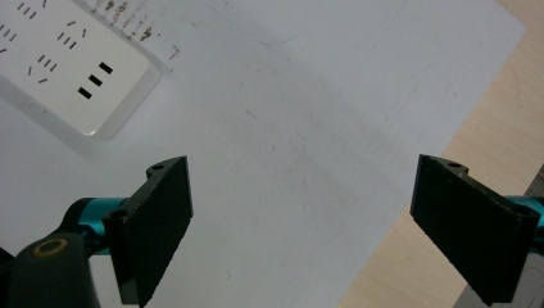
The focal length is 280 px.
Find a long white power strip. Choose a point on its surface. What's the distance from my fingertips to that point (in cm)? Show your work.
Where the fingertips would meet: pixel (293, 170), depth: about 11.2 cm
Long white power strip: pixel (68, 62), depth: about 24.0 cm
Forward = object depth - fingertip depth = 24.0 - 11.2 = 12.8 cm
Right of the fingertips: about -18.5 cm
Down from the fingertips: about -8.6 cm
Total distance = sqrt(forward^2 + right^2 + down^2) = sqrt(12.8^2 + (-18.5)^2 + (-8.6)^2) = 24.1 cm
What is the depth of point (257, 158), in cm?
27.8
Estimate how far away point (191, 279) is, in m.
0.27
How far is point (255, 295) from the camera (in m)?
0.27
